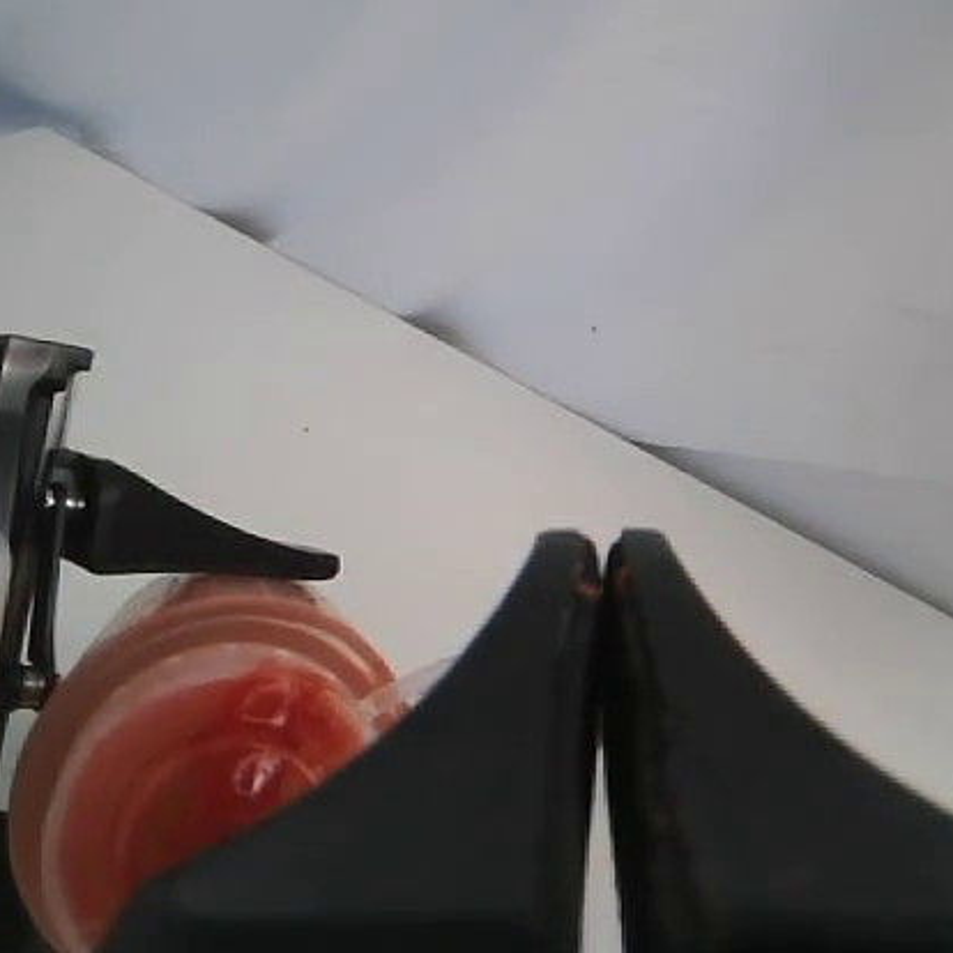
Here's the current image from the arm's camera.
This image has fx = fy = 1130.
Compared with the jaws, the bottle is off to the left.
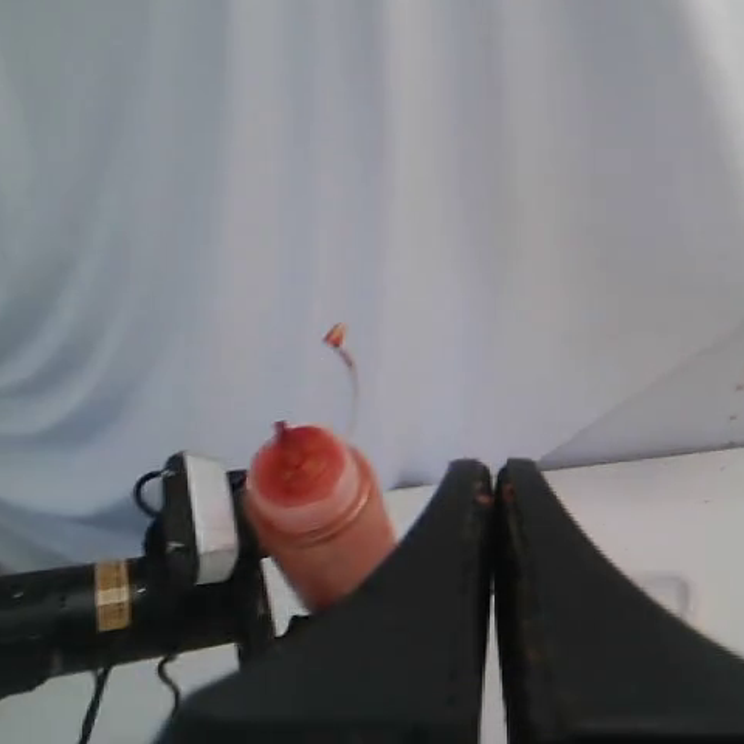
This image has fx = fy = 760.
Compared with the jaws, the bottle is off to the left.
